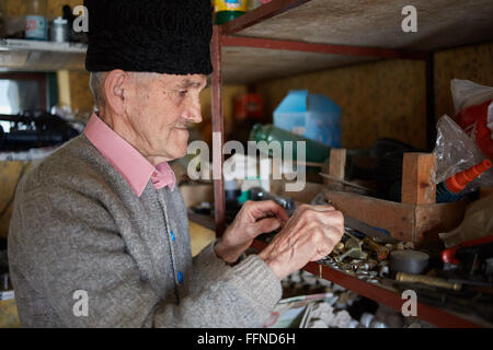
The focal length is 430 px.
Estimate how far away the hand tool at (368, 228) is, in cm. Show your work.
Edges: (344, 221), (399, 241)
Physical size across the view ~ 15.4 cm
Size in the image = sqrt((399 - 344)**2 + (241 - 221)**2) = 59 px
Depth = focal length * physical size / size in the image = 430 * 15.4 / 59 = 112.2 cm
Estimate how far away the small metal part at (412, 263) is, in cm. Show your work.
Edges: (390, 259), (428, 263)
Physical size across the view ~ 7.7 cm
Size in the image = sqrt((428 - 390)**2 + (263 - 259)**2) = 38 px
Depth = focal length * physical size / size in the image = 430 * 7.7 / 38 = 87.1 cm
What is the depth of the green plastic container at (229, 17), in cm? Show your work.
Edges: (215, 23), (244, 12)
Physical size across the view ~ 10.2 cm
Size in the image = sqrt((244 - 215)**2 + (23 - 12)**2) = 31 px
Depth = focal length * physical size / size in the image = 430 * 10.2 / 31 = 141.5 cm
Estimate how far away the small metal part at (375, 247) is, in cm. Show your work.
Edges: (363, 242), (388, 256)
Physical size across the view ~ 6.9 cm
Size in the image = sqrt((388 - 363)**2 + (256 - 242)**2) = 29 px
Depth = focal length * physical size / size in the image = 430 * 6.9 / 29 = 102.3 cm
